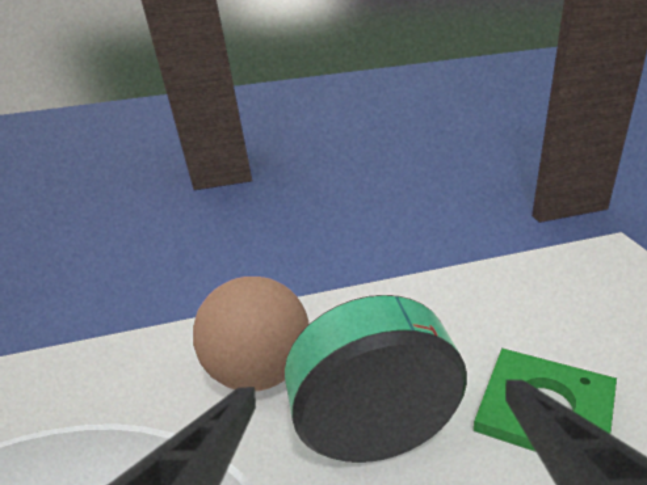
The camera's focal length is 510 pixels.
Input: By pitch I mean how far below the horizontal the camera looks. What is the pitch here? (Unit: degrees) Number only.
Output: 31
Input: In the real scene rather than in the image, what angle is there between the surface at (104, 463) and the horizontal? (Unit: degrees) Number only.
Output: 64
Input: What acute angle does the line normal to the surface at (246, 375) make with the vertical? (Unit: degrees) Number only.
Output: 88
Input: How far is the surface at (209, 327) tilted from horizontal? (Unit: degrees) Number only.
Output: 49
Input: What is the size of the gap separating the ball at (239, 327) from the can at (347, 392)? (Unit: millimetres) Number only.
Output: 19
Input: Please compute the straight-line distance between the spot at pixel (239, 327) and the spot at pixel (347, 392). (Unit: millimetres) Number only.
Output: 75
